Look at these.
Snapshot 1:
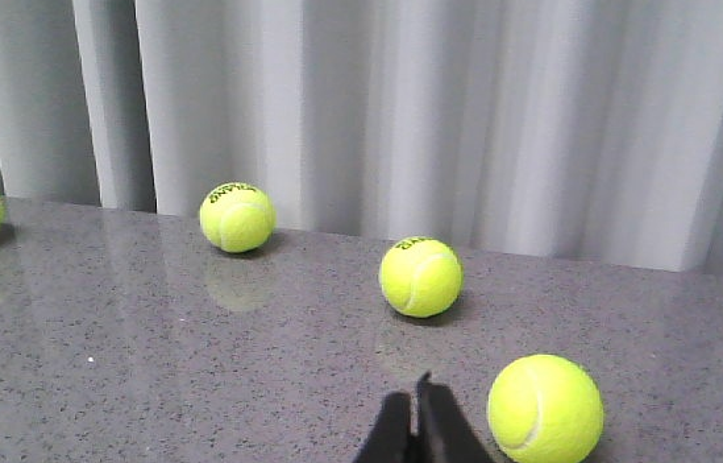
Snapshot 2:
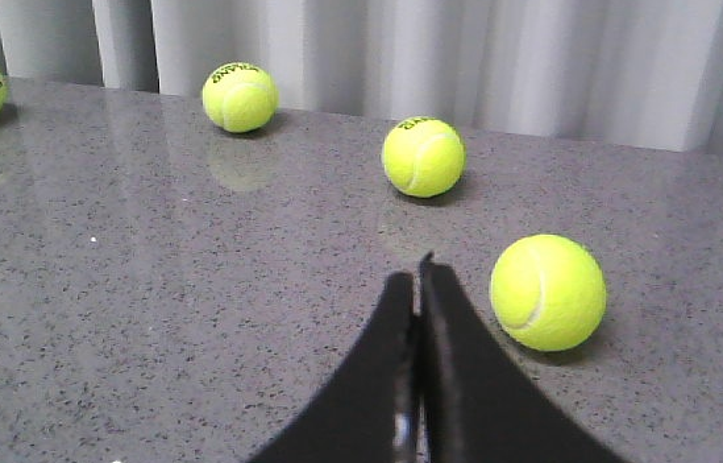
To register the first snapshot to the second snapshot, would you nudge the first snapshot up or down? up
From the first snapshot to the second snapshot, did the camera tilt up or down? down
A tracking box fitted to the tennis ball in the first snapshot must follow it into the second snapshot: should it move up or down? up
